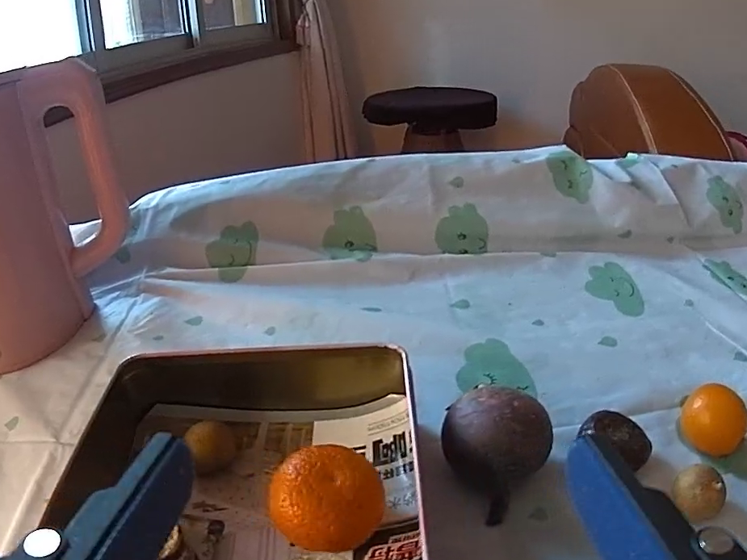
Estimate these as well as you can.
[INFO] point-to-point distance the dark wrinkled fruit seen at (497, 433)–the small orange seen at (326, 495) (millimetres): 72
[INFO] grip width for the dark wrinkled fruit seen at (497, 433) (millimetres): 47
